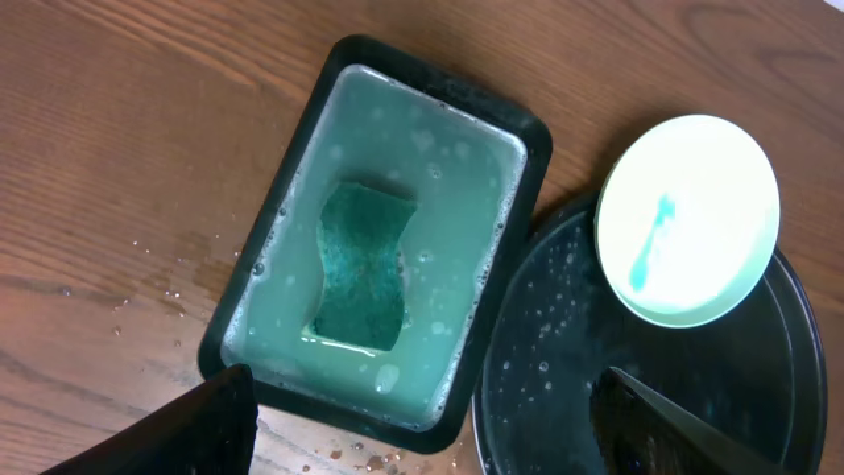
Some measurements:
The green sponge seen at <364, 217>, relative to the gripper: left side or right side? Answer in a sentence.
=> With respect to the fingers, the green sponge seen at <364, 217> is located on the left.
Checking: how far is the green sponge seen at <364, 217> from my camera right now in centimeters? Answer in a sentence.
=> The camera is separated from the green sponge seen at <364, 217> by 32.0 centimetres.
